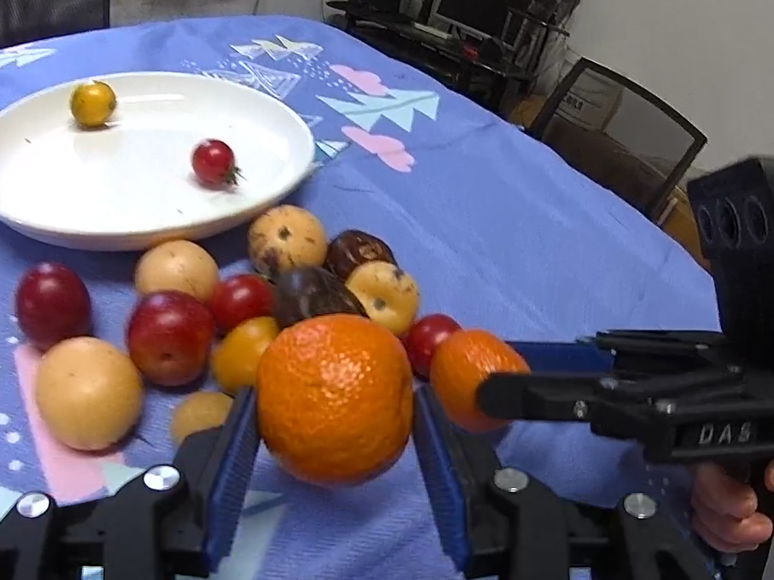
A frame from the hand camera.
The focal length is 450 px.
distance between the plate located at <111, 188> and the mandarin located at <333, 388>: 0.244 metres.
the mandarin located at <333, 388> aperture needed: 0.038 metres.
